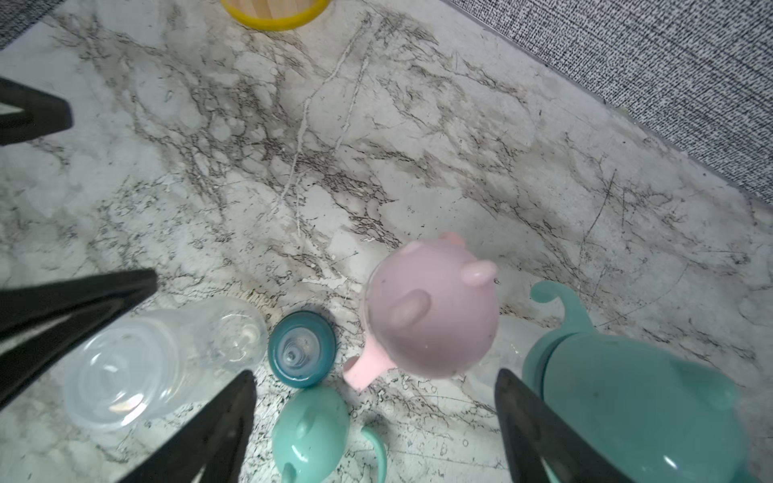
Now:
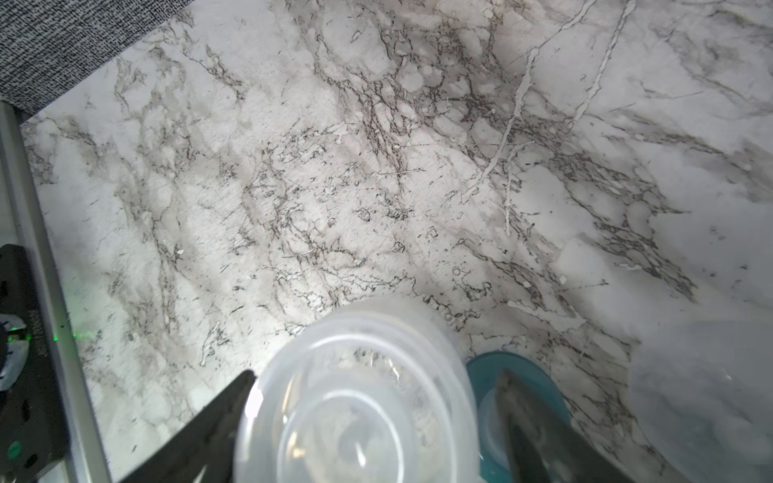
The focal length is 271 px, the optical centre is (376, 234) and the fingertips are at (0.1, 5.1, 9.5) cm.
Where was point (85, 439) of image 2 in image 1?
out of view
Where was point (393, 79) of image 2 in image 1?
[206, 131]
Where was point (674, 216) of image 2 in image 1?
[391, 204]
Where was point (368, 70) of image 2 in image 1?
[184, 125]
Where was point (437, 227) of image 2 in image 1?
[252, 241]
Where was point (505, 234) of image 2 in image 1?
[297, 236]
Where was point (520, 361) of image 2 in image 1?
[309, 314]
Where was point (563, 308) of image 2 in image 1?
[334, 274]
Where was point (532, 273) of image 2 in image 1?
[315, 258]
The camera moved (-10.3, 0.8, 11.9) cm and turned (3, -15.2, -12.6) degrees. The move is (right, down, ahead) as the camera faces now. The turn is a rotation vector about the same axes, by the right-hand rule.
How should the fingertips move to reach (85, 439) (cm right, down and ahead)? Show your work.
In image 1: out of view, so can't triangulate
Depth by eye ≈ 20.4 cm
Right of the camera ≈ -21.9 cm
Down from the camera ≈ 14.5 cm
Offset = (right, down, depth) - fingertips = (-21.9, 14.5, 20.4) - (0.1, 5.1, 9.5) = (-22.0, 9.4, 10.9) cm
If I closed now, would that point be between the fingertips? no
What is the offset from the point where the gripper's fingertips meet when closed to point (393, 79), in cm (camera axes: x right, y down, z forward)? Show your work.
In image 1: (206, 131)
Lens distortion: small
Corrected for the turn = (206, 131) rotated by (-3, 15.2, 12.6) degrees = (316, 134)
Disparity in x = 316 - 393 = -77 px
Pixels from centre = 316 - 376 = -60 px
Depth = (focal length * move right - pixels from centre * move ahead) / disparity = (271 * (-10.3) - (-60) * 11.9) / (-77) = (-2791.3 - (-714)) / (-77) = -2077.3 / (-77) = 27.0 cm
Right of the camera ≈ 1.7 cm
Down from the camera ≈ -14.5 cm
Offset = (right, down, depth) - fingertips = (1.7, -14.5, 27.0) - (0.1, 5.1, 9.5) = (1.6, -19.6, 17.5) cm
If I closed now, would that point be between the fingertips? no
